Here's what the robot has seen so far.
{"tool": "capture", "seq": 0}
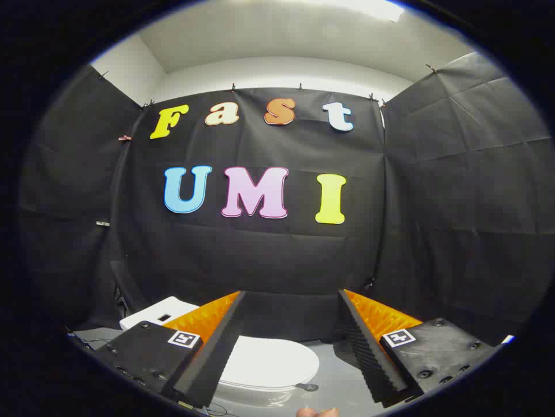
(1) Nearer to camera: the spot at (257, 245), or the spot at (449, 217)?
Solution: the spot at (449, 217)
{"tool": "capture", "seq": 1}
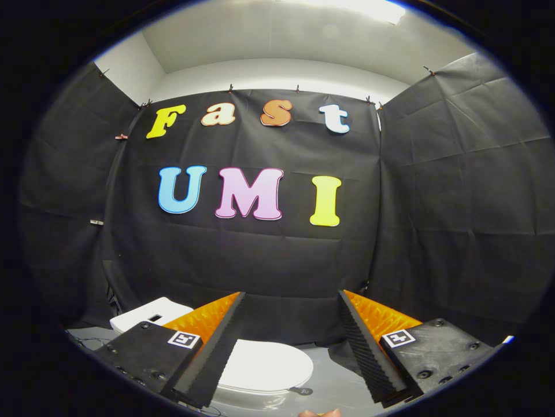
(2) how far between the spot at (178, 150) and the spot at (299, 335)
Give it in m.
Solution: 1.596 meters
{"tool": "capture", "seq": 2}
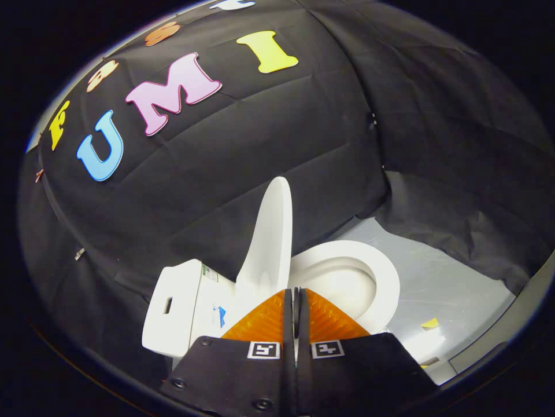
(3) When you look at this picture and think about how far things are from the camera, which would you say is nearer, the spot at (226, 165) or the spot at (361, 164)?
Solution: the spot at (226, 165)
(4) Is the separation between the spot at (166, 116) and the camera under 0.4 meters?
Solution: no
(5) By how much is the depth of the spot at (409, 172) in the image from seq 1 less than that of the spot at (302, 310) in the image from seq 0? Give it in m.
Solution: 0.203 meters
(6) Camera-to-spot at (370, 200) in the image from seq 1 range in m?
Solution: 0.972 meters
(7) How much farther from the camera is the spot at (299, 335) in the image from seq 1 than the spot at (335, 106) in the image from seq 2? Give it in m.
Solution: 0.246 meters
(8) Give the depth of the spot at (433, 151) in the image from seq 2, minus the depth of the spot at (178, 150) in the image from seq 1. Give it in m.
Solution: -0.557 meters
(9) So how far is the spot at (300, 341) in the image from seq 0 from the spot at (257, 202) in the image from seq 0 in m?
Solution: 1.126 meters
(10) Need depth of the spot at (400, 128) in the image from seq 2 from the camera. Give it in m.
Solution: 0.597 meters
